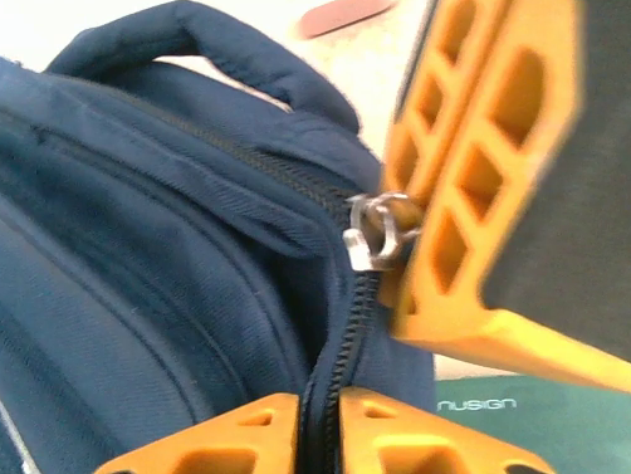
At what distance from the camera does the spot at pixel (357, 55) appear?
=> Approx. 11.3 inches
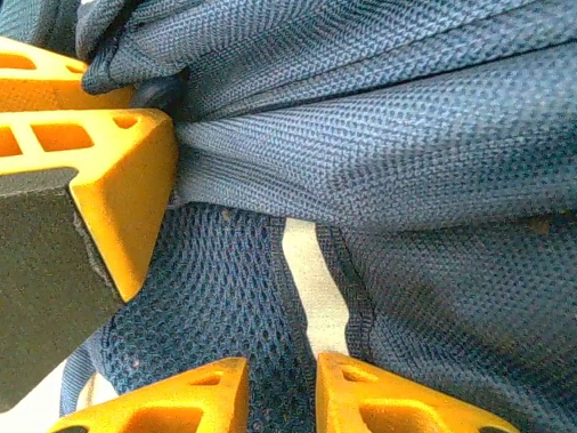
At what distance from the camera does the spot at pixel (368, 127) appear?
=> Approx. 2.5 inches
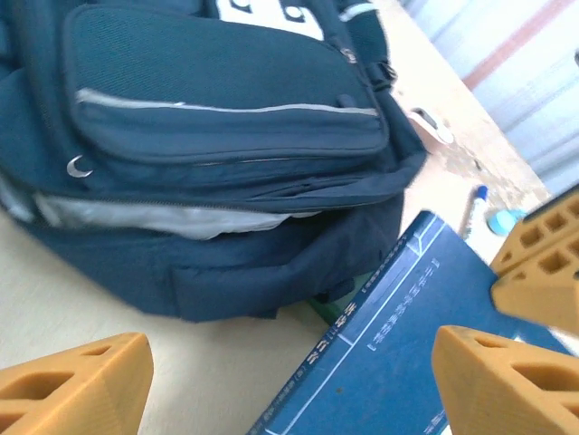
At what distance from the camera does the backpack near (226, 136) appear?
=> Approx. 8.8 inches
